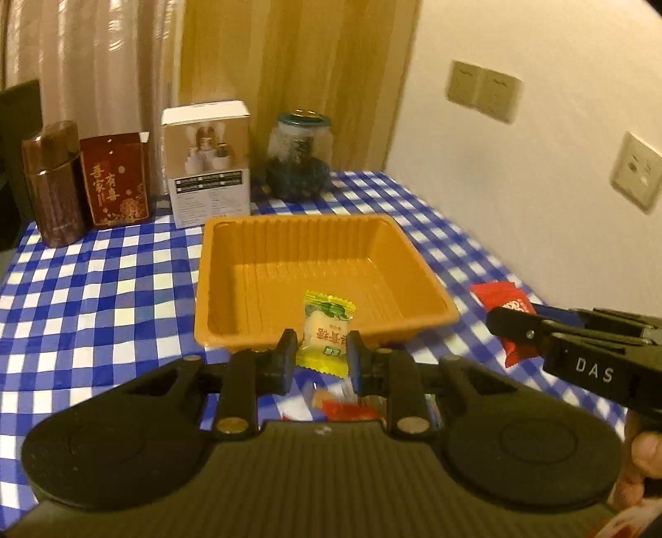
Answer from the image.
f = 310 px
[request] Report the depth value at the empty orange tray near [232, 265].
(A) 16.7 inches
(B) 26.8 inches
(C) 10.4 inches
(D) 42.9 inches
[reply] (A) 16.7 inches
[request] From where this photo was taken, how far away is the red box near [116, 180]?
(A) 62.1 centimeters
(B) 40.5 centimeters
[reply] (B) 40.5 centimeters
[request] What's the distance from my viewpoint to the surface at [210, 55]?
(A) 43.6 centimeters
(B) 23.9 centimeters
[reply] (A) 43.6 centimeters
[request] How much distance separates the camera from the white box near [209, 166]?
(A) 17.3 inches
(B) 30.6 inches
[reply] (A) 17.3 inches
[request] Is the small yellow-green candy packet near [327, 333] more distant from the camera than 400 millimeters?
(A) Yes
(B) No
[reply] (B) No
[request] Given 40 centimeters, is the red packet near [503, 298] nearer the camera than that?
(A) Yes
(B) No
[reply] (A) Yes
